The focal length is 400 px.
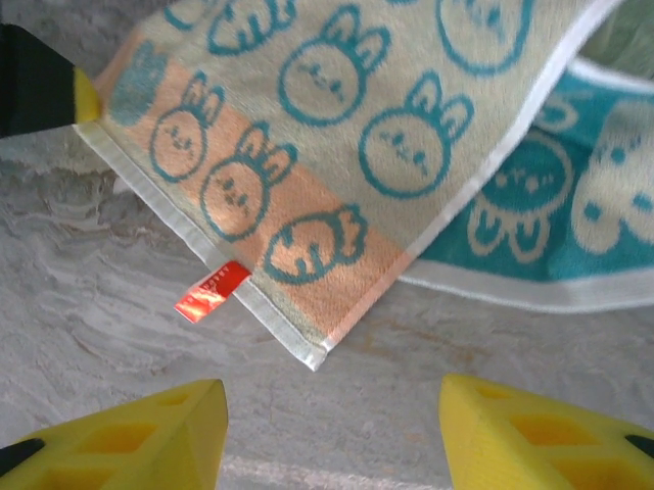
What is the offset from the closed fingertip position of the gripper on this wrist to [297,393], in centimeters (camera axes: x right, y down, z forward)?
(-1.8, 4.6, 12.6)

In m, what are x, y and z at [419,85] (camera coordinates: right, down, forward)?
(0.050, -0.088, 0.217)

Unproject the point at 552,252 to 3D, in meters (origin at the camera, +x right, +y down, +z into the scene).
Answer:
(0.110, 0.004, 0.194)

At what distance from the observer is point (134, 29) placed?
11.25 inches

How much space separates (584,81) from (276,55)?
16.9cm

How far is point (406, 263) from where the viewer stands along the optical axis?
0.213 meters

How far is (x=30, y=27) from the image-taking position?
314mm

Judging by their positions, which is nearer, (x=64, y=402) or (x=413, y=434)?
(x=413, y=434)

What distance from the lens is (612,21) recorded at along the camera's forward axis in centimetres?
20.1

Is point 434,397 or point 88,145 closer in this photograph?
point 434,397

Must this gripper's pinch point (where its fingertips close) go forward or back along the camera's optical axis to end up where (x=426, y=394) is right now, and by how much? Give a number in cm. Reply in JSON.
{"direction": "forward", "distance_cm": 10.8}

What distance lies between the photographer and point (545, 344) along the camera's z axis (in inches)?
7.49

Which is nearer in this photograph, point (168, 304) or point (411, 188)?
point (411, 188)

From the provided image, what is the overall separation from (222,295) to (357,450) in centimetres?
10.9

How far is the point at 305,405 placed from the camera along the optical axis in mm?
217

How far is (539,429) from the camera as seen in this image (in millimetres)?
72

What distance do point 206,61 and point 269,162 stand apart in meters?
0.087

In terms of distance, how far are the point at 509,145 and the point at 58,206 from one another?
0.298m

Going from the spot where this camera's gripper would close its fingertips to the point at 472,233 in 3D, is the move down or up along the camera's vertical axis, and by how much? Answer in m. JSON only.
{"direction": "up", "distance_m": 0.042}

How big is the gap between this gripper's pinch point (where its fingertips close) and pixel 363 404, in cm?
12.7

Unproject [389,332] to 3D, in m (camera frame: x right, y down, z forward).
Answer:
(0.032, 0.046, 0.211)

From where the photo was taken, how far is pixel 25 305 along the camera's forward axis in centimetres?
27.9

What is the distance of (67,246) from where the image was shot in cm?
27.6

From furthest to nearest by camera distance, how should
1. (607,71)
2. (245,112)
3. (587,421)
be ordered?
(245,112) > (607,71) > (587,421)

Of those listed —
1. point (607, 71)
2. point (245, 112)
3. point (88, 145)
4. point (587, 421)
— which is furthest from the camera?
point (88, 145)

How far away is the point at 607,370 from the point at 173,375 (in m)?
0.231

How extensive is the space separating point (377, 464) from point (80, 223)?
247 millimetres
